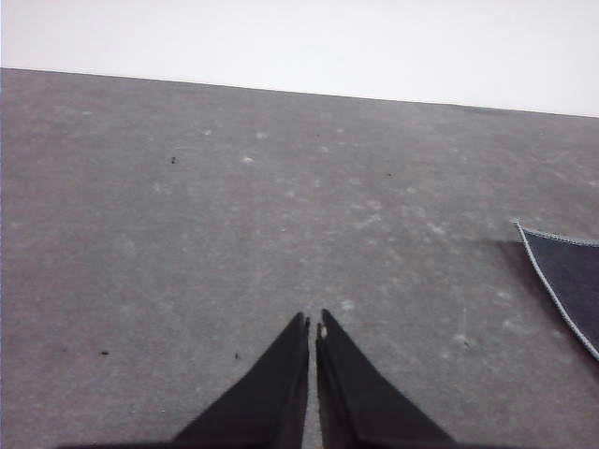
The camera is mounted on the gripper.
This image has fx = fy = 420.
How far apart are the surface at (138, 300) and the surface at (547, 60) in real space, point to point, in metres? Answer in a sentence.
The Euclidean distance from the surface at (138, 300) to the surface at (547, 60) measures 0.785 metres.
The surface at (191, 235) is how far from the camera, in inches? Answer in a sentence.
Looking through the camera, the surface at (191, 235) is about 13.6 inches away.
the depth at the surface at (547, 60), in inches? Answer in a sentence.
Along the camera's viewing axis, the surface at (547, 60) is 29.6 inches out.
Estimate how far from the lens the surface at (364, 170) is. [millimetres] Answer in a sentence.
Relative to the camera, the surface at (364, 170) sits at a depth of 493 millimetres.
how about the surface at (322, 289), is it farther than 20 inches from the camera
No
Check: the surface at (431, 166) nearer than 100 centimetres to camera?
Yes
